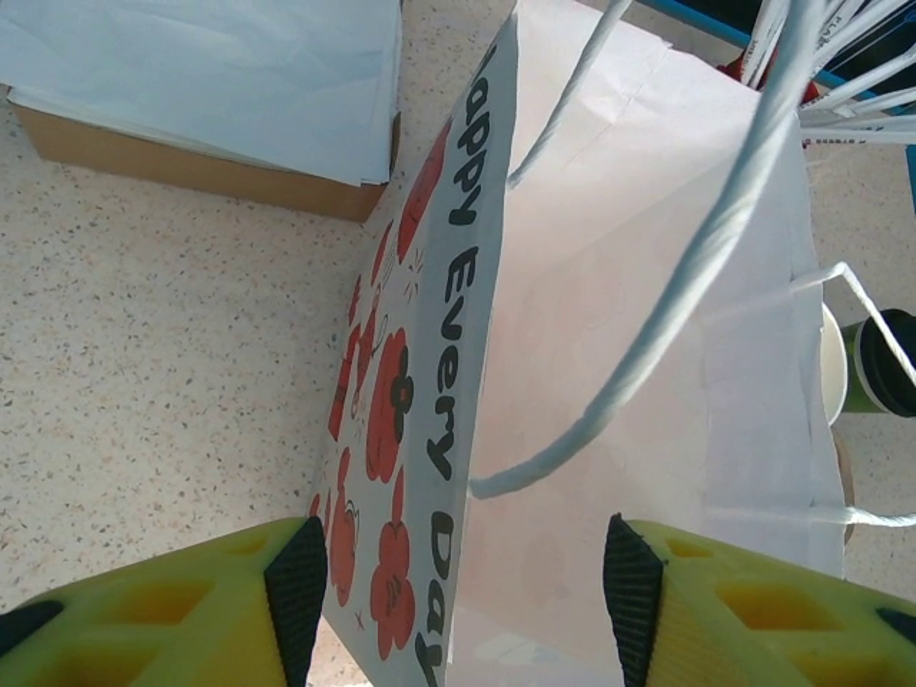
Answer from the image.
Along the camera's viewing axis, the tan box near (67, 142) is 31.8 cm out.
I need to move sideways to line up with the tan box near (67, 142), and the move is 23.2 cm to the left.
